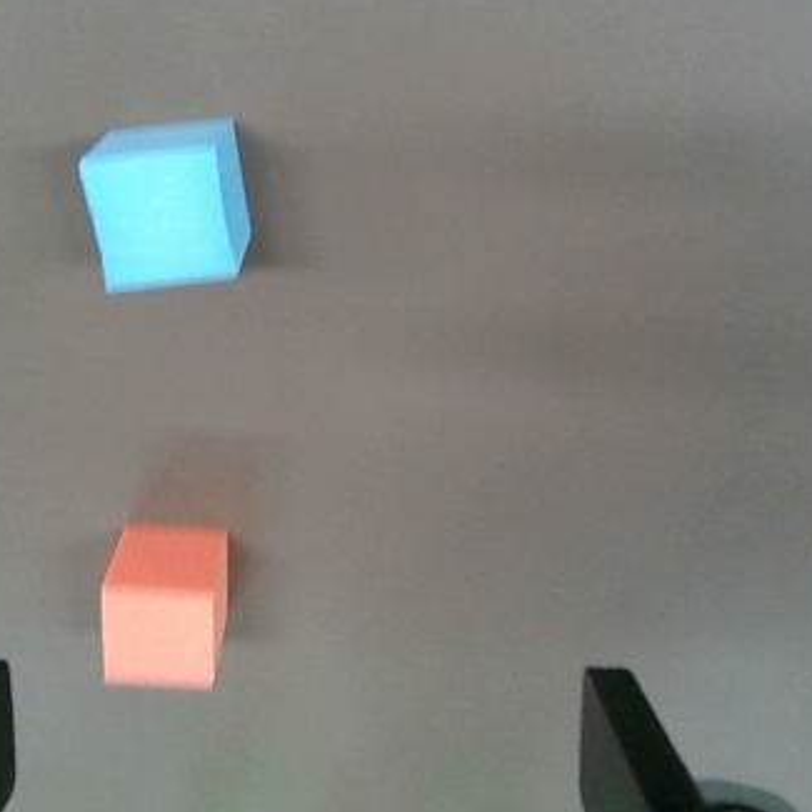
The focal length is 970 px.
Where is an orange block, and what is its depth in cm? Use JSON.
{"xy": [161, 595], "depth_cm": 51.1}
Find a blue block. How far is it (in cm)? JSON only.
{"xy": [168, 201], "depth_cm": 42.0}
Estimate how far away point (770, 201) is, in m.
0.49
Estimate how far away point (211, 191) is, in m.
0.42
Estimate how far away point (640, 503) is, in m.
0.56
